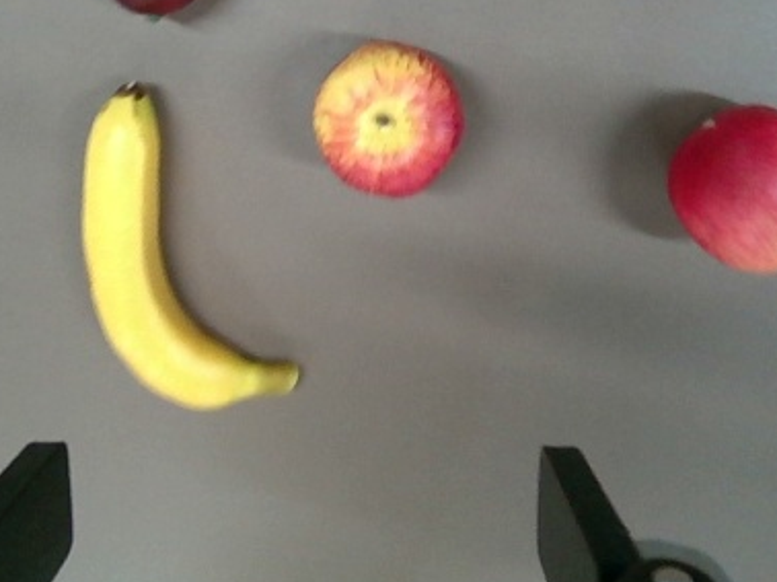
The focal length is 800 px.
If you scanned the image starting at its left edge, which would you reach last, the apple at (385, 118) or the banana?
the apple

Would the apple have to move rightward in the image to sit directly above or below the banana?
no

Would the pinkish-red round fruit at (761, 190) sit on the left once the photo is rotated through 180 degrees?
yes

